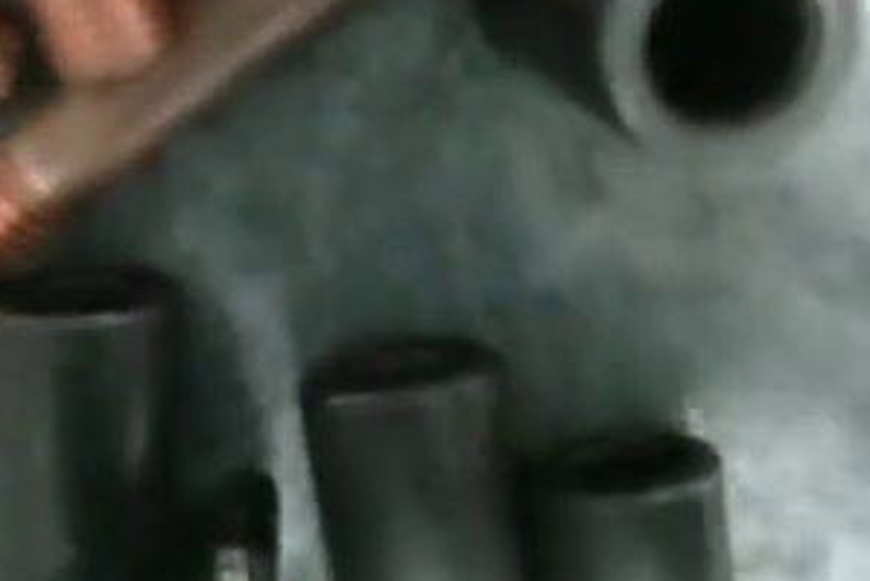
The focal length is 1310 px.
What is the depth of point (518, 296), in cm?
11.9
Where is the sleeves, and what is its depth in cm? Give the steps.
Position in the image: (418, 544)
Edge pixels: (328, 567), (516, 542)
Span in the image = √((516 − 328)² + (567 − 542)²) = 190 px
Physical span ≈ 1.7 cm
Distance = focal length × physical span / span in the image = 1310 × 1.7 / 190 = 11.7 cm
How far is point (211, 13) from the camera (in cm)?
10.8
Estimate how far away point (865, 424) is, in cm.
12.2
